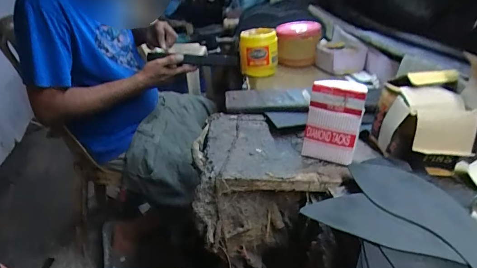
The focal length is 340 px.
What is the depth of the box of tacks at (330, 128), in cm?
50.0
